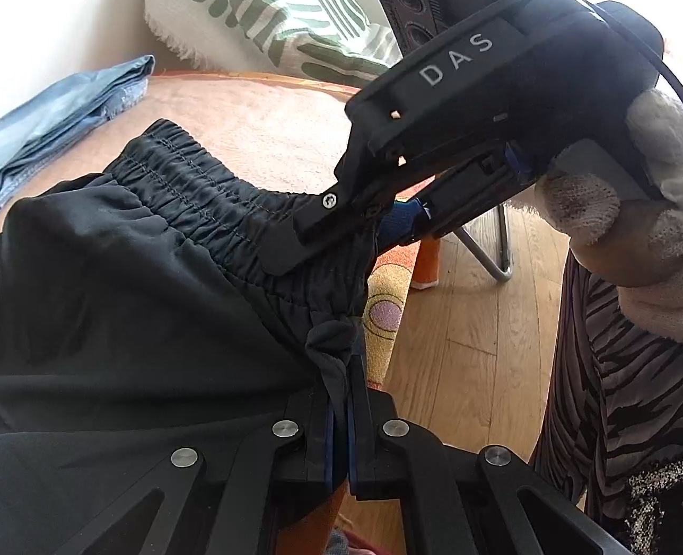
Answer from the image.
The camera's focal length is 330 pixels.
(1) Given pixel [516, 357] and pixel [262, 485], return the one farther from the camera.
Solution: Pixel [516, 357]
(2) From this vantage point, how far off is pixel [224, 370] (cm)?
Solution: About 12.2 cm
(3) please estimate depth for pixel [116, 362]
Measure in cm.
Solution: About 11.8 cm
(4) Of pixel [271, 11] and pixel [91, 342], which has the smaller depth?
Solution: Pixel [91, 342]
